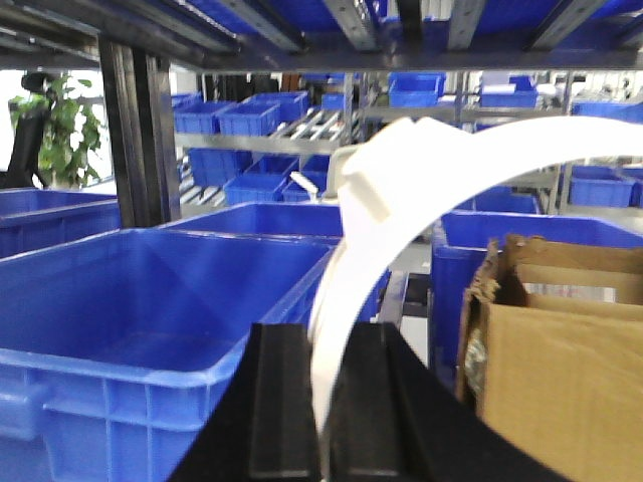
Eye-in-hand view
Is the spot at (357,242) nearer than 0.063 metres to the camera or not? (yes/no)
No.
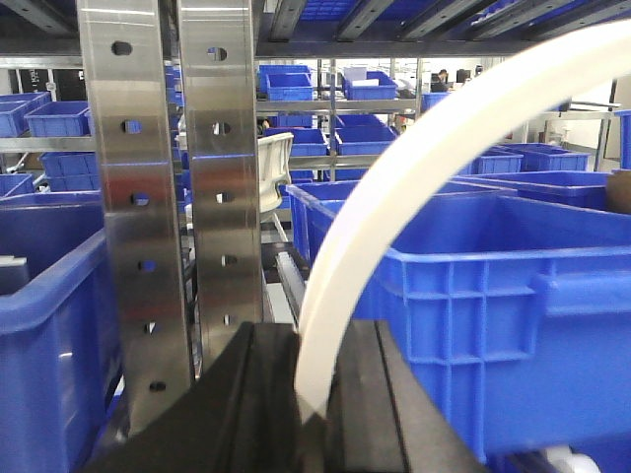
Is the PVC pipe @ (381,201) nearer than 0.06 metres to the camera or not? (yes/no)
No.
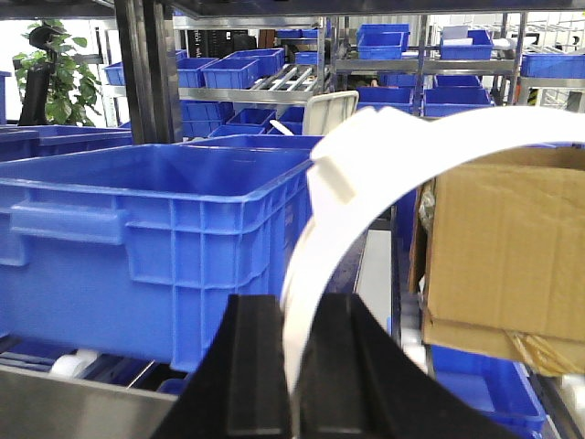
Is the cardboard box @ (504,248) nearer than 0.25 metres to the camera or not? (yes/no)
No.
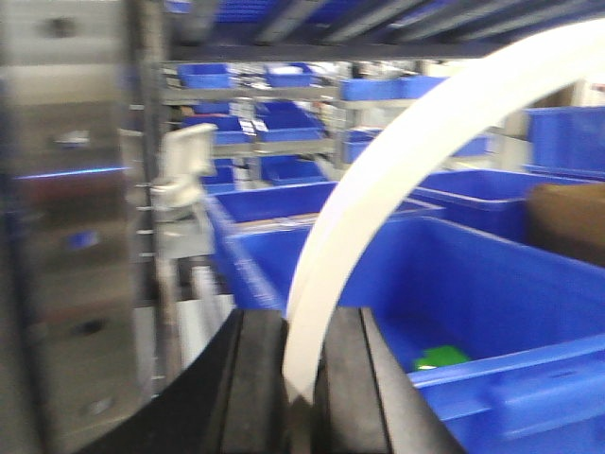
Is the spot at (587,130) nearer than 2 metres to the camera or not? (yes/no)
Yes.
